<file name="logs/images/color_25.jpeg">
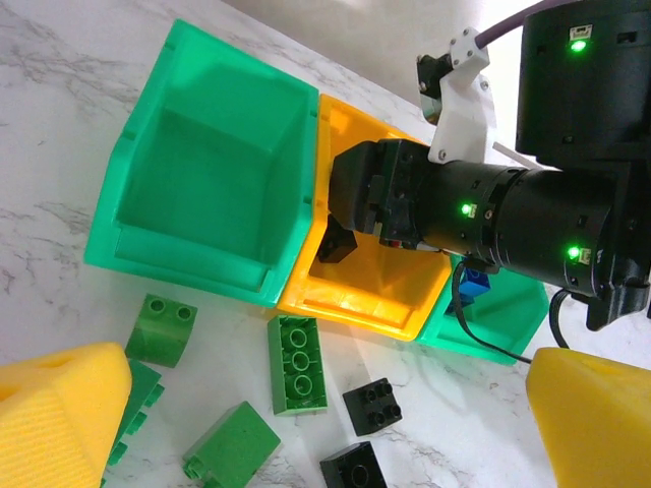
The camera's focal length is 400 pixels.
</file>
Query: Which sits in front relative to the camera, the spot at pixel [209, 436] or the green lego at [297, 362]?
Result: the spot at pixel [209, 436]
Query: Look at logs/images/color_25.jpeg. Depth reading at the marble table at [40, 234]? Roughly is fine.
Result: 246 mm
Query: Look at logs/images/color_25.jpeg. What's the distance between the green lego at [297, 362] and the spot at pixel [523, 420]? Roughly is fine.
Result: 253 mm
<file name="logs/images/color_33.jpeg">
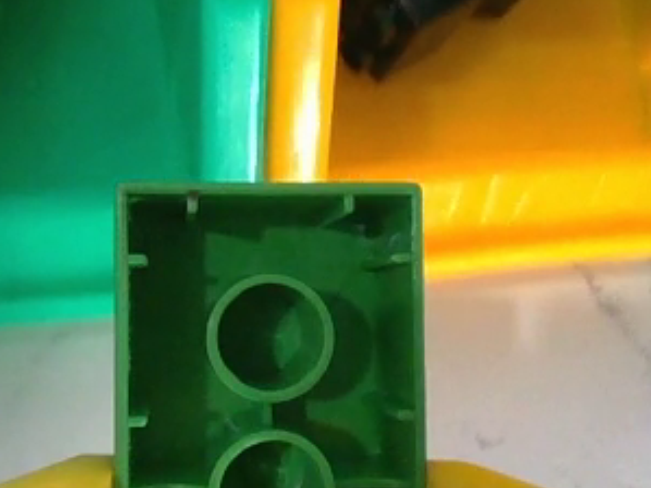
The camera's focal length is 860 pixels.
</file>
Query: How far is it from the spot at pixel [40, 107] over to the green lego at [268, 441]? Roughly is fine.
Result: 130 mm
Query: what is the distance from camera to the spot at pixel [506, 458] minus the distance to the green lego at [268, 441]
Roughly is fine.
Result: 114 mm
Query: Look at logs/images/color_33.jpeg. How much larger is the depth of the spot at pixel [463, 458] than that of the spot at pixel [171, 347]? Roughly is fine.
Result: 112 mm
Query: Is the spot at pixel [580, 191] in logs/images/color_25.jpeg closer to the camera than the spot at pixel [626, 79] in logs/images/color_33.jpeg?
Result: yes
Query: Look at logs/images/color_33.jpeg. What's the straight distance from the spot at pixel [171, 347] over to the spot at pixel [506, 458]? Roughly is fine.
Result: 134 mm
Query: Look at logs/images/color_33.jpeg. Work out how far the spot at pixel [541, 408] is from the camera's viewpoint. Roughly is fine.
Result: 208 mm
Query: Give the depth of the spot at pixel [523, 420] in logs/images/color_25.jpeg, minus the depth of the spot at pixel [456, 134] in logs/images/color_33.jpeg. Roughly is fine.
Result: 171 mm
